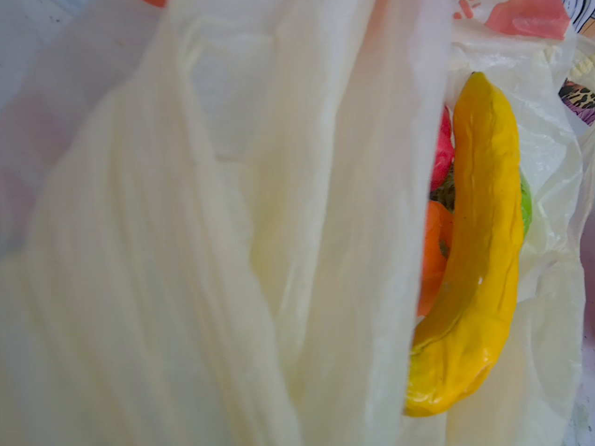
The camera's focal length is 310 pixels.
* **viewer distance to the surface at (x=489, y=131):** 0.152 meters
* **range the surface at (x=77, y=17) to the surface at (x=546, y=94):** 0.278 meters
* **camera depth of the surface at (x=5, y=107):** 0.137 meters
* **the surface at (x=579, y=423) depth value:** 0.280 meters
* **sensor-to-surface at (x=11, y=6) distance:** 0.150 meters
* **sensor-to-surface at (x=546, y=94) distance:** 0.200 meters
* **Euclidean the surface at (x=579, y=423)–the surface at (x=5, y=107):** 0.461 meters
